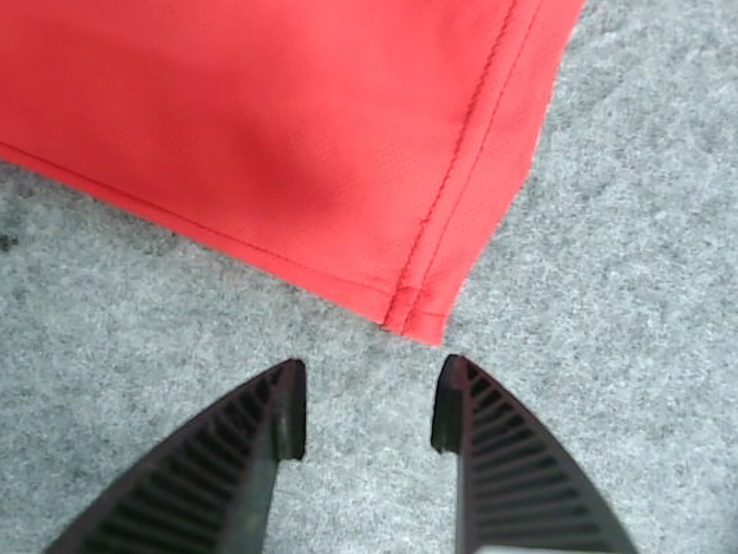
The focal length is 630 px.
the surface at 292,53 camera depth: 17.3 cm.
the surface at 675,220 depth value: 19.8 cm.
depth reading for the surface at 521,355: 19.9 cm.
